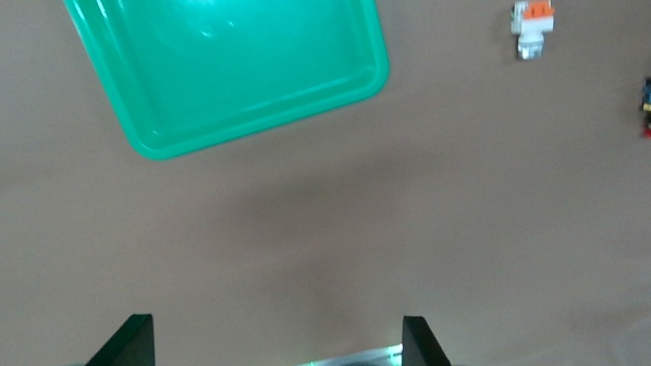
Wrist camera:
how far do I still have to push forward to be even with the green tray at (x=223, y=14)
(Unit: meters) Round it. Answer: about 0.35m
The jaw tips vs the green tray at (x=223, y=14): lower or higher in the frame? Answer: lower
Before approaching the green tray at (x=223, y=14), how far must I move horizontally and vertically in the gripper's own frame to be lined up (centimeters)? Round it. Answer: left: 9cm, up: 21cm
